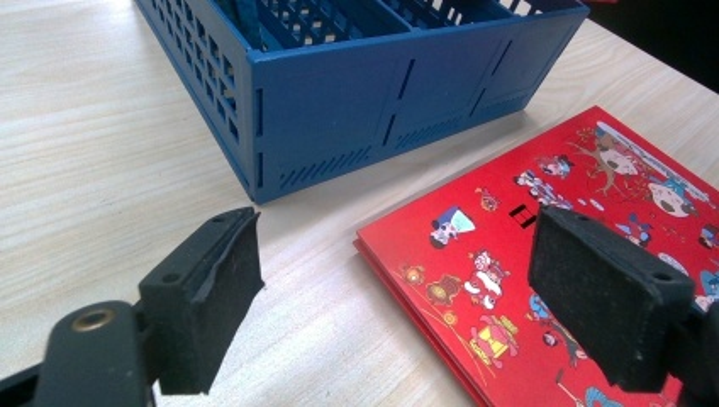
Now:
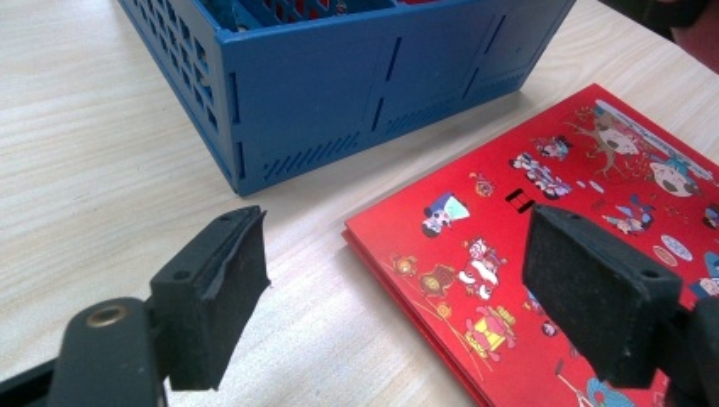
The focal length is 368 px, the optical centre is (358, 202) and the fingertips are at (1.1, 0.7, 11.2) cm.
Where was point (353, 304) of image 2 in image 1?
[362, 310]
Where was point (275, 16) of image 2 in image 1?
[294, 35]
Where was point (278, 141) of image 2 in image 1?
[296, 153]
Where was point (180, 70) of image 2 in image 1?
[204, 83]
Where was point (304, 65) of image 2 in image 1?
[325, 83]
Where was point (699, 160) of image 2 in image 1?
[696, 182]
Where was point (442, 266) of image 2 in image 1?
[448, 275]
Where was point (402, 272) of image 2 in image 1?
[411, 280]
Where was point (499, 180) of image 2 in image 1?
[503, 196]
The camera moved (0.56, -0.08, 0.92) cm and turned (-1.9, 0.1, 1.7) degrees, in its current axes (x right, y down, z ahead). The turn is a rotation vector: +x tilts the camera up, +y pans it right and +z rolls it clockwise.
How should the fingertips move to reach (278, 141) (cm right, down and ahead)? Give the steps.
Same point in image 1: (296, 153)
Lens distortion: small
Corrected for the turn = (296, 153) rotated by (1.9, -0.1, -1.7) degrees = (293, 142)
Parallax in x = 293 - 278 = 15 px
Pixels from centre = 293 - 358 = -65 px
Depth = (focal length · move right - pixels from centre · move ahead) / parallax = (368 · 0.56 - (-65) · 0.92) / 15 = (206.08 - (-59.8)) / 15 = 265.88 / 15 = 17.7 cm
Right of the camera = (x - centre x) · depth / focal length = (278 - 358) · 17.7 / 368 = -3.8 cm
Down from the camera = (y - centre y) · depth / focal length = (141 - 202) · 17.7 / 368 = -2.9 cm
From the fingertips = (right, down, depth) - fingertips = (-3.8, -2.9, 17.7) - (1.1, 0.7, 11.2) = (-4.9, -3.6, 6.5) cm
Is that point where the fingertips would close? no
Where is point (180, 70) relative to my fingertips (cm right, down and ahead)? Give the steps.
Same point in image 1: (204, 83)
Lens distortion: small
Corrected for the turn = (204, 83) rotated by (1.9, -0.1, -1.7) degrees = (198, 74)
Parallax in x = 198 - 180 = 18 px
Pixels from centre = 198 - 358 = -160 px
Depth = (focal length · move right - pixels from centre · move ahead) / parallax = (368 · 0.56 - (-160) · 0.92) / 18 = (206.08 - (-147.2)) / 18 = 353.28 / 18 = 19.6 cm
Right of the camera = (x - centre x) · depth / focal length = (180 - 358) · 19.6 / 368 = -9.5 cm
Down from the camera = (y - centre y) · depth / focal length = (70 - 202) · 19.6 / 368 = -7.0 cm
From the fingertips = (right, down, depth) - fingertips = (-9.5, -7.0, 19.6) - (1.1, 0.7, 11.2) = (-10.6, -7.7, 8.4) cm
Is that point where the fingertips would close? no
